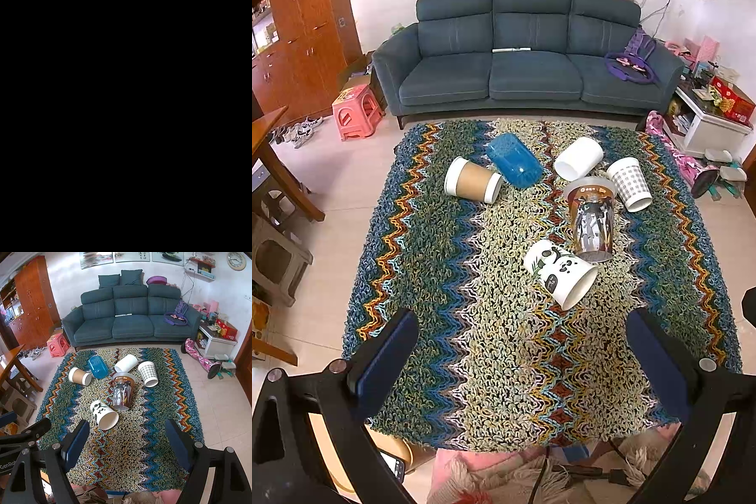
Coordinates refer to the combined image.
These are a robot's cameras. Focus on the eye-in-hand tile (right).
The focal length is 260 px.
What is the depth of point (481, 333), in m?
0.333
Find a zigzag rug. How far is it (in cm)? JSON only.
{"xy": [511, 369], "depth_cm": 30.8}
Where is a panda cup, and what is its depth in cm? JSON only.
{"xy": [560, 273], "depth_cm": 31.5}
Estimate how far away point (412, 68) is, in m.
1.429
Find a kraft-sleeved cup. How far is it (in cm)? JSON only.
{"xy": [472, 180], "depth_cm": 40.5}
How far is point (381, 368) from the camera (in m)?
0.072
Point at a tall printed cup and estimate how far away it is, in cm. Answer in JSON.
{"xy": [593, 220], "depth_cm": 35.8}
